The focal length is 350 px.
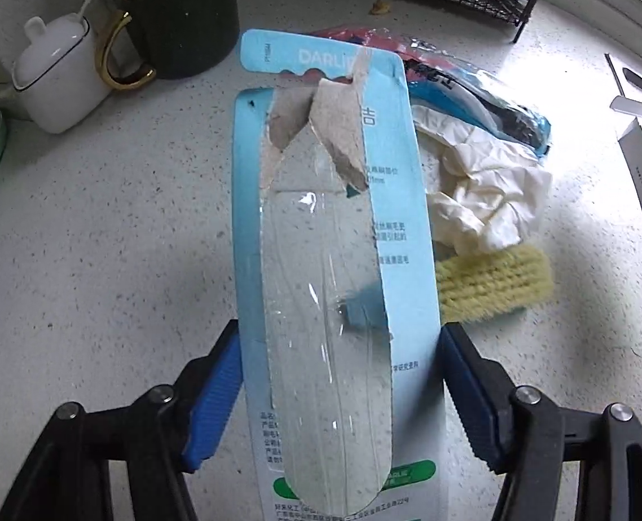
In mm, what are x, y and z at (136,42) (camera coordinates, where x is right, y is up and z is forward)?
(-143, 160, 195)

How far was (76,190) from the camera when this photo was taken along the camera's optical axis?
21.3 cm

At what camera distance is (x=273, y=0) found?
264 mm

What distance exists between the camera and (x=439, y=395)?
10.4 centimetres

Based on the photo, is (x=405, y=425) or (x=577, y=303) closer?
(x=405, y=425)

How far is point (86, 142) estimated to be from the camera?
223 millimetres

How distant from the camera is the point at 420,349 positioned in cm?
10.4

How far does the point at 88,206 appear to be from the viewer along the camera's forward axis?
209 millimetres

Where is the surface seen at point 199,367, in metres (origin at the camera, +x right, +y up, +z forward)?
(-0.034, -0.030, 0.089)

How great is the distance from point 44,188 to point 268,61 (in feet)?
0.775

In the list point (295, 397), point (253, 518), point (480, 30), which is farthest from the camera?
point (480, 30)

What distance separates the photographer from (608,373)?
0.576 feet

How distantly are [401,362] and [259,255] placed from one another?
0.055 meters

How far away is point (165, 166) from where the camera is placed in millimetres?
216

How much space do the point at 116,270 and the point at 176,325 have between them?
0.189ft

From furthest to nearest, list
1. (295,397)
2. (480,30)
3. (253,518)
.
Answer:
(480,30), (253,518), (295,397)

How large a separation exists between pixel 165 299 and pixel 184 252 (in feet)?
0.102

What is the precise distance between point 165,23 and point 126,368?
0.746 feet

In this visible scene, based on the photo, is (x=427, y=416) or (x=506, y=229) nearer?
(x=427, y=416)

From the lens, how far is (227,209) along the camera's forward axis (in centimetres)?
20.8

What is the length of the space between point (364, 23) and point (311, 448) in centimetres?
31.5

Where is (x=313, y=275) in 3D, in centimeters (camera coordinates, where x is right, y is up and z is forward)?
(-0.2, -0.5, 10.4)

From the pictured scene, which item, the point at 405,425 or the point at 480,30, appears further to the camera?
the point at 480,30
